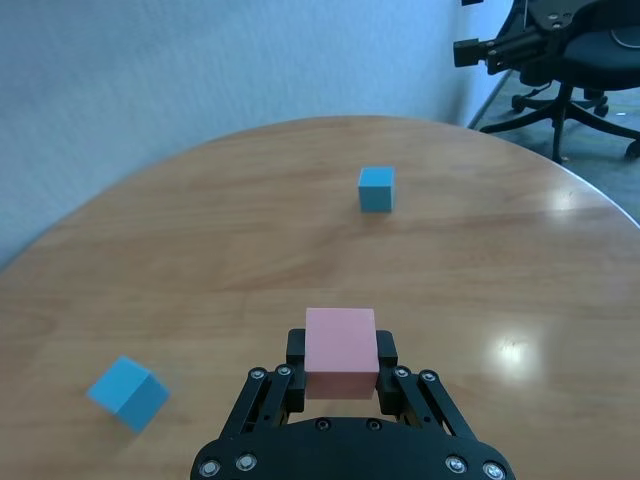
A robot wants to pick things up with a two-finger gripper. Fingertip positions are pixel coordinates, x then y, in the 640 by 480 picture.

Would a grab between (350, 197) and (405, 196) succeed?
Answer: Yes

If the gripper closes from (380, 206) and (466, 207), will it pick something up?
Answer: No

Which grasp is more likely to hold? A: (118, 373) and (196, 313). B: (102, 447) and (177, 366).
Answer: B

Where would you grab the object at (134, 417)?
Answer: [[99, 408], [175, 387]]

